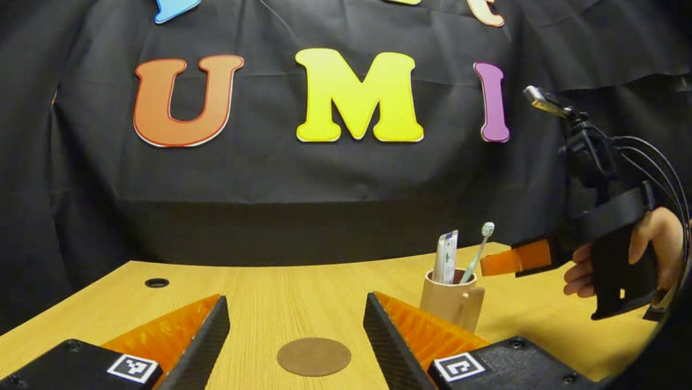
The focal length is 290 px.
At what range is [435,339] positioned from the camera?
100 millimetres

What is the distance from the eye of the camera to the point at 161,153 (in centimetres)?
54.8

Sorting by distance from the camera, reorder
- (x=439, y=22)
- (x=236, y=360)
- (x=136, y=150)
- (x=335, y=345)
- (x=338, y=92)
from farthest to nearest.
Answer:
1. (x=439, y=22)
2. (x=338, y=92)
3. (x=136, y=150)
4. (x=335, y=345)
5. (x=236, y=360)

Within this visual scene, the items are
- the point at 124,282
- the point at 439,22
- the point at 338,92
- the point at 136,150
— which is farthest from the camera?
the point at 439,22

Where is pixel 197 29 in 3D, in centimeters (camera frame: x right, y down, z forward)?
(-39.1, -52.8, 57.9)

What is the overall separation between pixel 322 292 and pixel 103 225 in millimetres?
563

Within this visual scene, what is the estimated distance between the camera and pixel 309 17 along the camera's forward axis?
2.196 feet

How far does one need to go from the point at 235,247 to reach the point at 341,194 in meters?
0.29

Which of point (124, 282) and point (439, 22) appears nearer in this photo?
point (124, 282)

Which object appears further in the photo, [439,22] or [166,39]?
[439,22]

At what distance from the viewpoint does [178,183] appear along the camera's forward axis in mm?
560

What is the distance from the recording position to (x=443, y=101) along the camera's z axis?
76.6 centimetres

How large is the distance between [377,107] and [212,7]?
1.982 ft

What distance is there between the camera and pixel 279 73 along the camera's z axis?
64.5cm

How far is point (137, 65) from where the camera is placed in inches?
20.56

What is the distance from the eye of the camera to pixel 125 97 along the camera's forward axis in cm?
51.2

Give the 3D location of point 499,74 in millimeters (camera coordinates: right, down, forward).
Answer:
(549, -452, 789)

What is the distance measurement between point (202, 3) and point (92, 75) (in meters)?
0.41

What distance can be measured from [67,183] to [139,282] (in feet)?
1.20

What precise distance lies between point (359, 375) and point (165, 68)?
2.702 feet

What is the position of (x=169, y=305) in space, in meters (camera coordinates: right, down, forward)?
(-0.281, 0.214, 0.367)

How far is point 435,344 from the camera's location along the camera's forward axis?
0.10 m

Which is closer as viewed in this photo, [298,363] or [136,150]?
[298,363]
